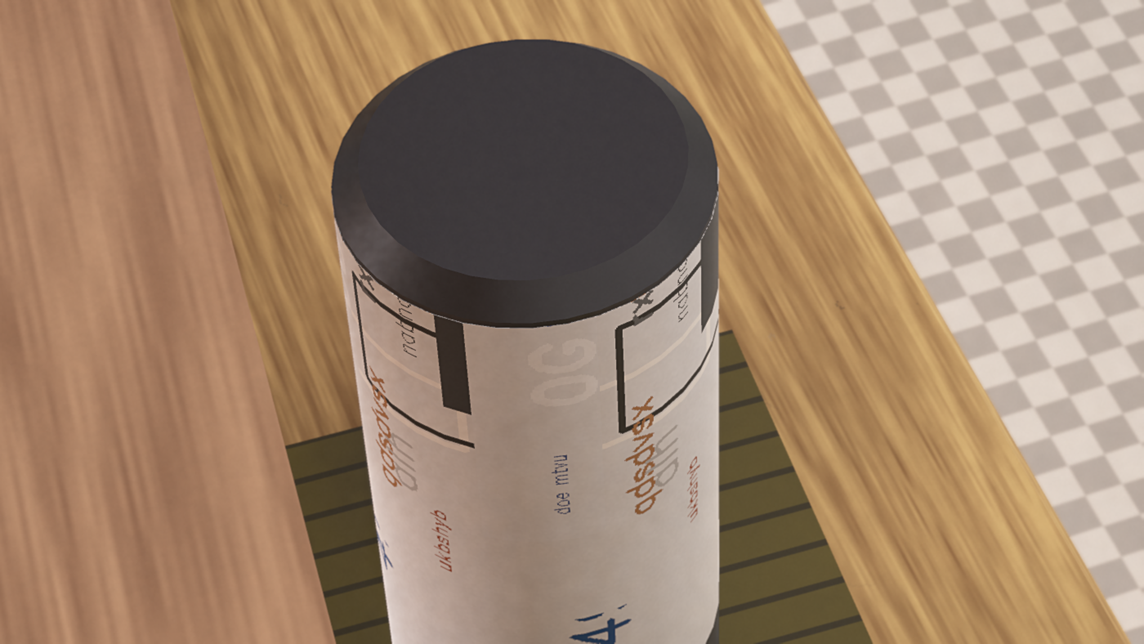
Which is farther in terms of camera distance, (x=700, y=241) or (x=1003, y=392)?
(x=1003, y=392)

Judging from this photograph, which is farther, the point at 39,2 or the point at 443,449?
the point at 443,449

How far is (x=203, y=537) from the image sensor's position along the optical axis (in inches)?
10.20

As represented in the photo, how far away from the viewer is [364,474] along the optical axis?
0.570 m

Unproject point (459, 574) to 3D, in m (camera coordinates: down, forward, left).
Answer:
(0.037, 0.469, 0.016)

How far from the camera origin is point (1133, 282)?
5.091 ft

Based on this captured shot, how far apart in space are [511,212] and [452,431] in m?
0.034

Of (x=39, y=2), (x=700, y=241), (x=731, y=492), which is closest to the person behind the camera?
(x=39, y=2)

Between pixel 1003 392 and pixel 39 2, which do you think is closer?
pixel 39 2

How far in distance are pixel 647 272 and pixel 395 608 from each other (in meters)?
0.096

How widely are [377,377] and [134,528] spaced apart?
188 millimetres

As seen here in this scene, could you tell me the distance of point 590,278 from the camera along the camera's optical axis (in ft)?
1.384

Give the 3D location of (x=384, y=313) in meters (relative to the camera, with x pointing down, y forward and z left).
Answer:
(-0.001, 0.432, 0.025)

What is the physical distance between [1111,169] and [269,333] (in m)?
1.062

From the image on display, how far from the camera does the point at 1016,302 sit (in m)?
1.546

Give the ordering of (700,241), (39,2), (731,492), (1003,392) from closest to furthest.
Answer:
(39,2) < (700,241) < (731,492) < (1003,392)

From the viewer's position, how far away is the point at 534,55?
17.62 inches

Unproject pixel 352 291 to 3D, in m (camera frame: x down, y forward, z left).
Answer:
(-0.004, 0.439, 0.030)

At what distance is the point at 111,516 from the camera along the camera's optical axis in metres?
0.261

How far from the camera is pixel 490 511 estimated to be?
45.4cm

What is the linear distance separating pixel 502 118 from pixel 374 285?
0.030 meters

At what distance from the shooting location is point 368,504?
56.6cm

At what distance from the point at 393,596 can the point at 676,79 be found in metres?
0.171
